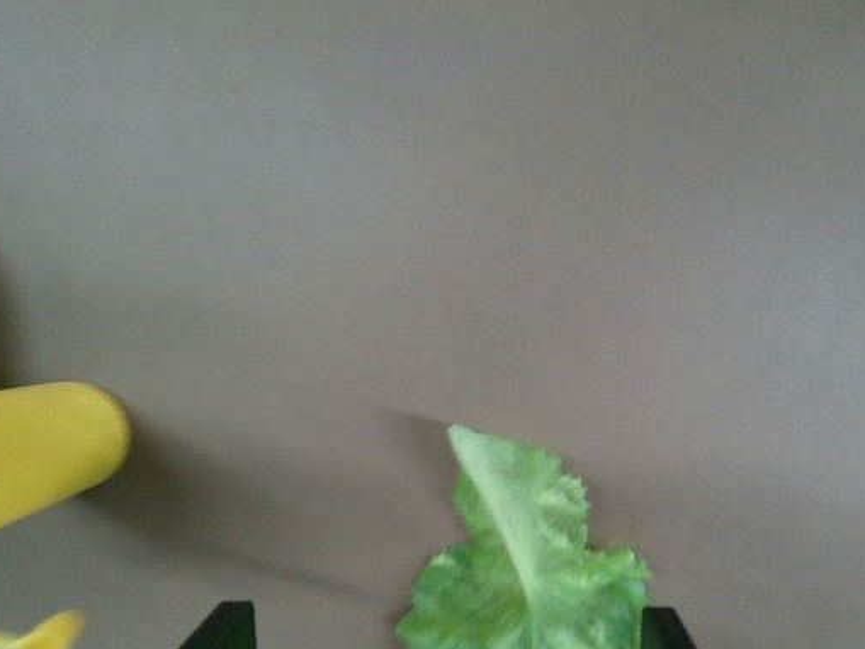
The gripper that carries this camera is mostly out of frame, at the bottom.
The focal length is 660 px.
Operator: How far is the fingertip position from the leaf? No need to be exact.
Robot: about 13 cm
